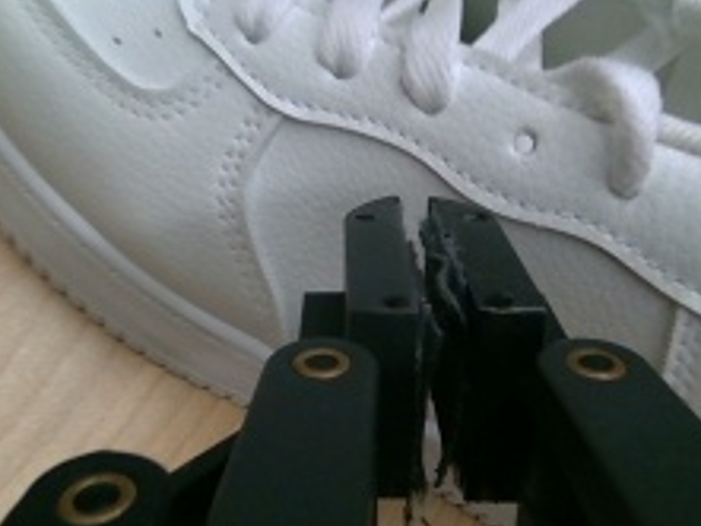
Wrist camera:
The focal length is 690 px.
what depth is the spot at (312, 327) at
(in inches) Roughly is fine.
Its depth is about 3 inches.
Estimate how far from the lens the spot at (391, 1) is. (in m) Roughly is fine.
Somewhere near 0.11 metres.
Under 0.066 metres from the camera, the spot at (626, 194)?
Nope
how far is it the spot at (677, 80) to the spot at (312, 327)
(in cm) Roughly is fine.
Somewhere around 8 centimetres.
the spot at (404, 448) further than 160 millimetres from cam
Nope
